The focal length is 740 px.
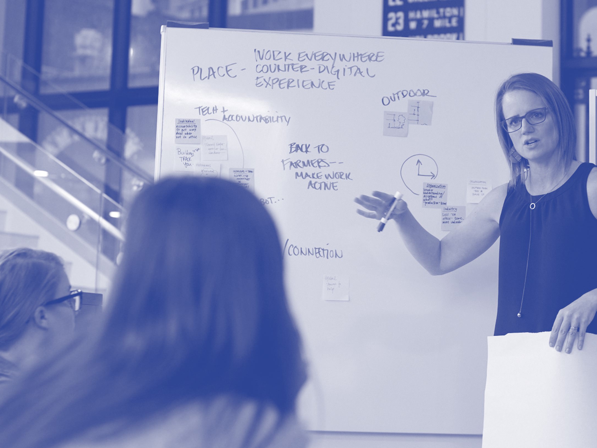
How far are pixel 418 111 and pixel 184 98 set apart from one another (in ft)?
2.61

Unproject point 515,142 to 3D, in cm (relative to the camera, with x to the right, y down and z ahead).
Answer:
(61, -23, 206)

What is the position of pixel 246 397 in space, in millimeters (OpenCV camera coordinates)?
(-47, 158, 681)

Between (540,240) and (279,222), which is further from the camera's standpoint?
(279,222)

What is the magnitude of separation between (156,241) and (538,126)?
61.1 inches

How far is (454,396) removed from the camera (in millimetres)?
2420

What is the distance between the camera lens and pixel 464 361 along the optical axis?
243cm

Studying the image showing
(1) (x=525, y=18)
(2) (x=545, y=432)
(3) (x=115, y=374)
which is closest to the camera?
(3) (x=115, y=374)

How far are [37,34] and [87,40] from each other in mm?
400

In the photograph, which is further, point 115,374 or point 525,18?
point 525,18

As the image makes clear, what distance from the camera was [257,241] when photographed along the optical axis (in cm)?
73

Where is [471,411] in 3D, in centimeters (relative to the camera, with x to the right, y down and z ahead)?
(57, 62, 242)

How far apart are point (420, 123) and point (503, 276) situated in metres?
0.68

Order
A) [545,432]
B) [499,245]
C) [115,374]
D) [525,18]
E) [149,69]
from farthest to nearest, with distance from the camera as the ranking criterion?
1. [149,69]
2. [525,18]
3. [499,245]
4. [545,432]
5. [115,374]

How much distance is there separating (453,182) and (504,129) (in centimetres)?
42

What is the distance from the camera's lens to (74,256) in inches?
171

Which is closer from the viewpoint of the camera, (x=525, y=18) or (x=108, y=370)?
(x=108, y=370)

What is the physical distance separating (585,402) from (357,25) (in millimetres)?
2342

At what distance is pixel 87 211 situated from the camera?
170 inches

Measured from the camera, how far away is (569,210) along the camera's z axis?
76.5 inches

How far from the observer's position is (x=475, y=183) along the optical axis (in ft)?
8.17

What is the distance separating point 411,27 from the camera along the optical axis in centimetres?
361

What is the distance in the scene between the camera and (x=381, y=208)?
2179 mm
